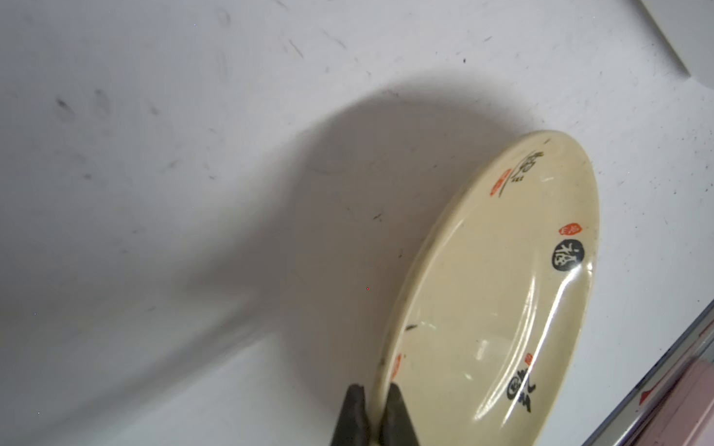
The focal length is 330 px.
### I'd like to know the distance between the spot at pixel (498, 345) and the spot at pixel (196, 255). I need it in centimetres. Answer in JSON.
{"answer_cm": 13.9}

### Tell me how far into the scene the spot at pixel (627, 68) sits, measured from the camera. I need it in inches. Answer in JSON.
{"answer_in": 5.9}

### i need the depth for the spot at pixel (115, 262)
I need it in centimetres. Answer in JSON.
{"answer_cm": 9.1}

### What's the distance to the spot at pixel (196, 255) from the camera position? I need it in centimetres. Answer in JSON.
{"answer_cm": 9.8}

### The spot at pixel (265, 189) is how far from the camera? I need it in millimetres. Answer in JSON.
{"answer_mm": 99}

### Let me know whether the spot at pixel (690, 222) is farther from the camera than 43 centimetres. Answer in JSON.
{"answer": false}

